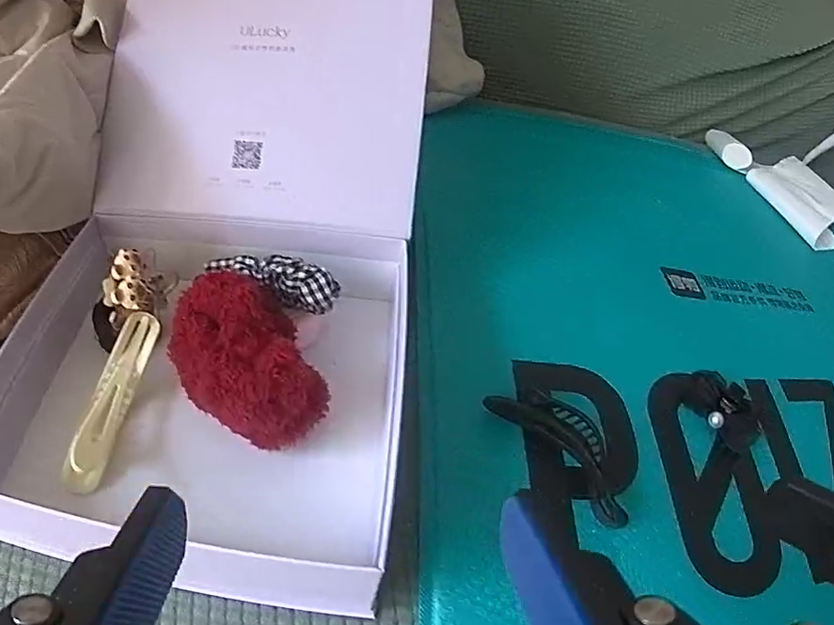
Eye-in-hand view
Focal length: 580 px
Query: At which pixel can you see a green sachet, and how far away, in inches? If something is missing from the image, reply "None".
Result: None
Query: The pearl is how far from the camera? No need to be exact. Answer in a sentence. If something is missing from the image, reply "None".
Result: It's about 13 in away.
Query: Give a pixel on the teal mat, and its distance along the optical axis in inches. If something is missing from the image, reply "None".
Result: (588, 220), 19 in
